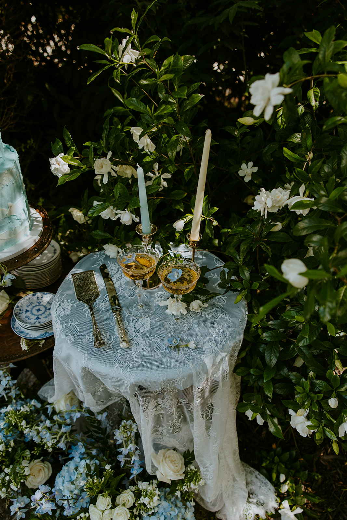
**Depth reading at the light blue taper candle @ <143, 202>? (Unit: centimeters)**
100.5cm

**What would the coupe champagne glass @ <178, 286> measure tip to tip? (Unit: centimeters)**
16.7cm

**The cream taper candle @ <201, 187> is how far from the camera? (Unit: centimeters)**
94.0cm

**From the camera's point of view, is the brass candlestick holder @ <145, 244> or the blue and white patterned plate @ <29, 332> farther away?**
The blue and white patterned plate

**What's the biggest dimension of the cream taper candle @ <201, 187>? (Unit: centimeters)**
21.9cm

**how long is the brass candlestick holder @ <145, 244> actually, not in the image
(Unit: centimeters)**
14.8cm

